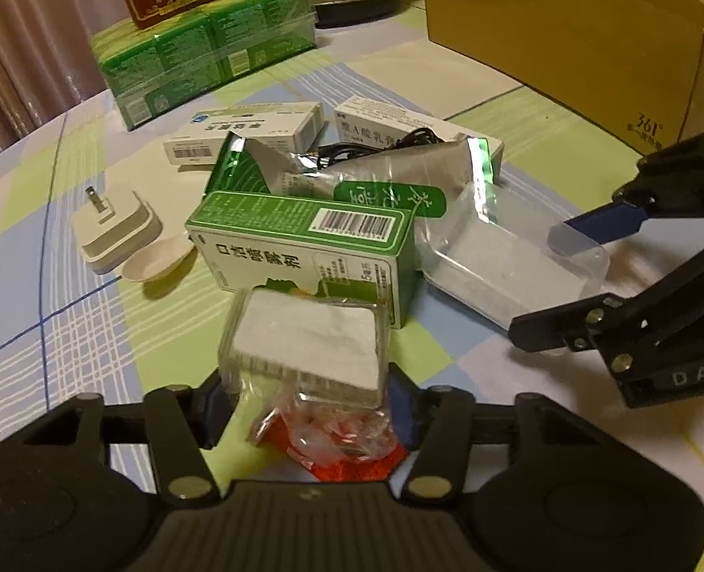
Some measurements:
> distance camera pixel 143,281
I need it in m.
0.243
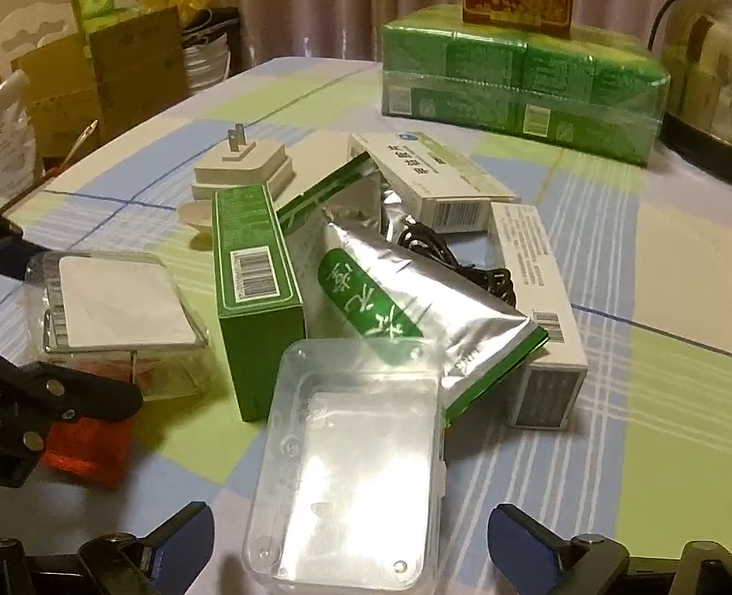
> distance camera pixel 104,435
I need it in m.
0.186
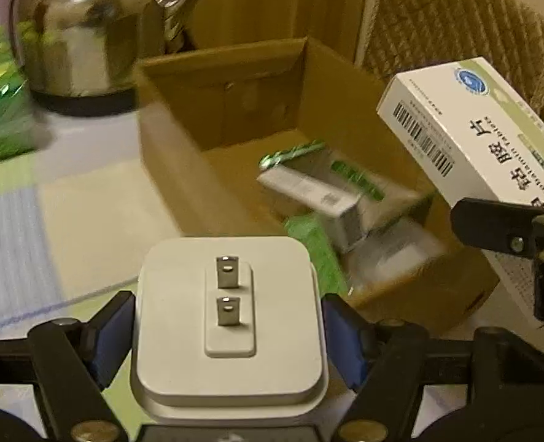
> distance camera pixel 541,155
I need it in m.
0.178
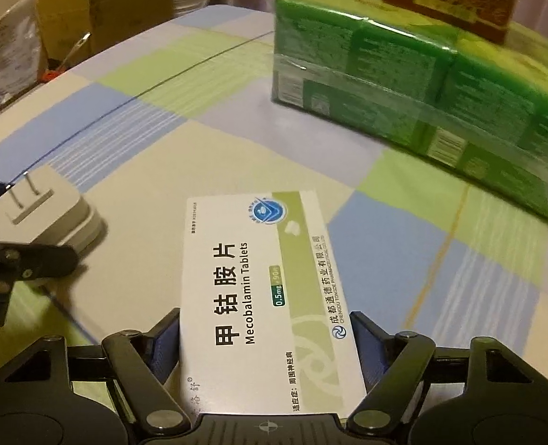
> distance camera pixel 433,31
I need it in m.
0.198
